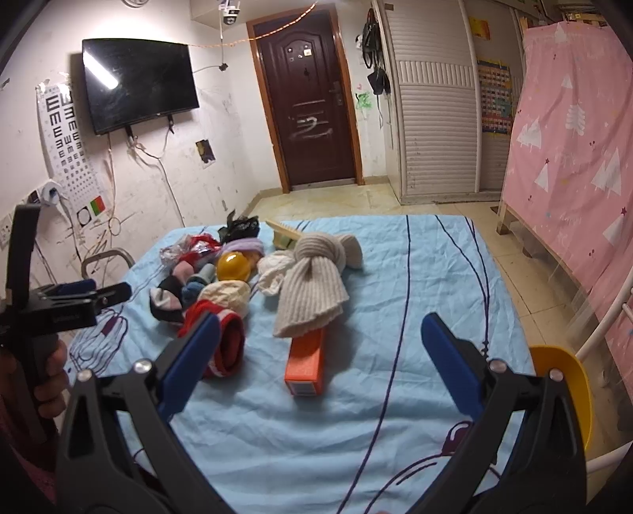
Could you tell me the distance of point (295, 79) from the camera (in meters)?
2.036

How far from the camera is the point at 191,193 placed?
1.496 metres

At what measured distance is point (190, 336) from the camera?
83 mm

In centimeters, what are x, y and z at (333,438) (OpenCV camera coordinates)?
(0.9, 12.8, 12.8)

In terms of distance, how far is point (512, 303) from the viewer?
186mm

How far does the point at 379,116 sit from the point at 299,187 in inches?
46.77

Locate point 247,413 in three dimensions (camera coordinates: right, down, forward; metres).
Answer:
(-0.055, 0.125, 0.148)

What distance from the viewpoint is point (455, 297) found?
0.214 meters

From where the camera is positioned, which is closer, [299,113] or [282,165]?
[299,113]

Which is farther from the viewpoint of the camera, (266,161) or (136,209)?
(266,161)

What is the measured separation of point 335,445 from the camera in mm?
123

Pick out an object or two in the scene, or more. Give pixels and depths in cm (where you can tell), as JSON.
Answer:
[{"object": "orange box", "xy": [307, 366], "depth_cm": 15.7}, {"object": "pink-covered board", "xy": [574, 138]}, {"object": "beige knit hat", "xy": [313, 288], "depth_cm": 20.7}, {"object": "yellow bin", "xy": [578, 385]}]

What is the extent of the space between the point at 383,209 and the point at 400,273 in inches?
73.21

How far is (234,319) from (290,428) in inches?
3.95

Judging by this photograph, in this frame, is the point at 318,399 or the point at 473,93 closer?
the point at 318,399

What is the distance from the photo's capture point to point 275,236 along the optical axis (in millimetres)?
351

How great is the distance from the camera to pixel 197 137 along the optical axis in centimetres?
153.7

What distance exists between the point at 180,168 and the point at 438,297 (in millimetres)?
1657
